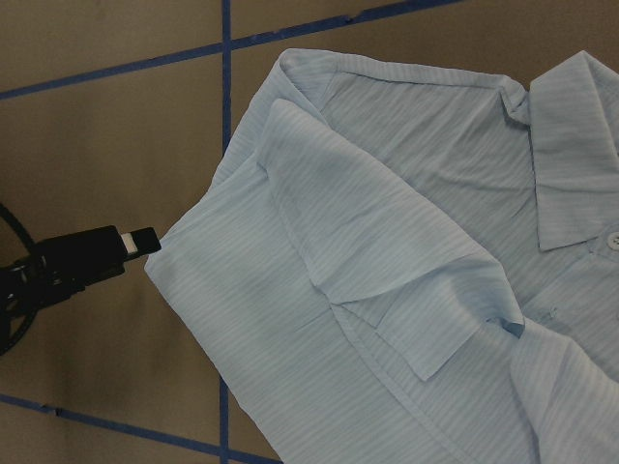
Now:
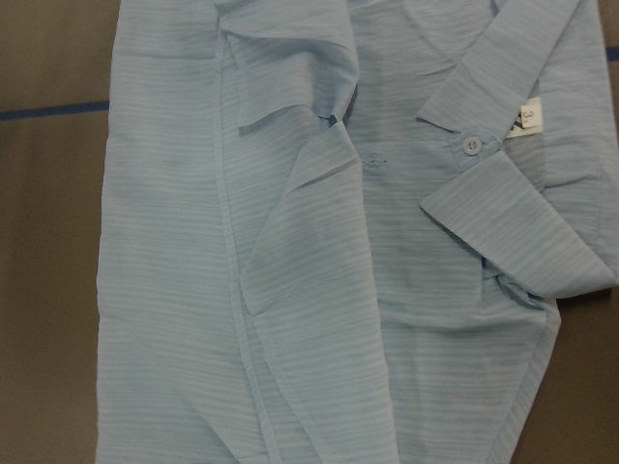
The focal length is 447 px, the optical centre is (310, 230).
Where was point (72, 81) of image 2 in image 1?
[60, 58]
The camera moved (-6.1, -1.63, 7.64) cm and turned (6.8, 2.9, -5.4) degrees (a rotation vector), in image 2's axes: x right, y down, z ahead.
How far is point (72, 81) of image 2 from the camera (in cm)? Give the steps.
Match in image 1: (60, 58)
Lens distortion: small
Without the rotation = (60, 58) rotated by (-6.8, -2.9, 5.4) degrees = (55, 89)
Parallax in x = 55 − 72 = -17 px
Pixels from centre = 55 − 310 = -255 px
Depth = (focal length × move right − pixels from centre × move ahead) / parallax = (447 × (-6.1) − (-255) × 7.64) / (-17) = (-2726.7 − (-1948.2)) / (-17) = -778.5 / (-17) = 45.8 cm
